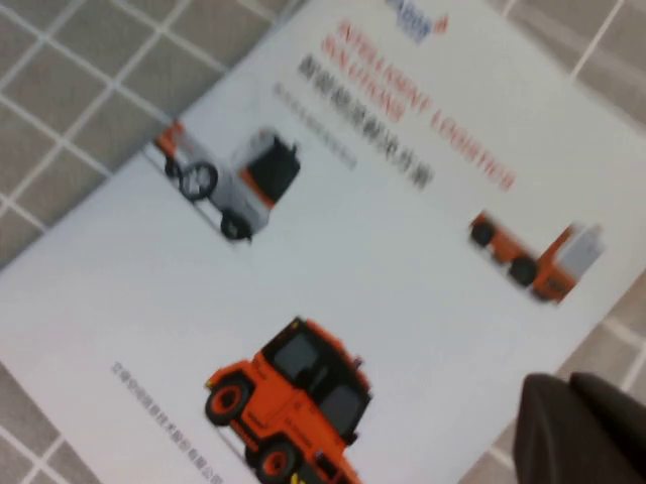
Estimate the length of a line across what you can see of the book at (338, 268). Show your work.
True span ≈ 21.2 cm
Edge pixels: (193, 107), (493, 441)
Span in the image = √((493 - 193)² + (441 - 107)²) = 449 px
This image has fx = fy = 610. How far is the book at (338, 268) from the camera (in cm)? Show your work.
Depth = focal length × true span / span in the image = 610 × 21.2 / 449 = 28.8 cm
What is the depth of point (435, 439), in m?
0.266
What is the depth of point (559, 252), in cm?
29.0
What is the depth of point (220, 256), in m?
0.287
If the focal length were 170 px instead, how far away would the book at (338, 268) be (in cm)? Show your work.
Depth = focal length × true span / span in the image = 170 × 21.2 / 449 = 8.0 cm
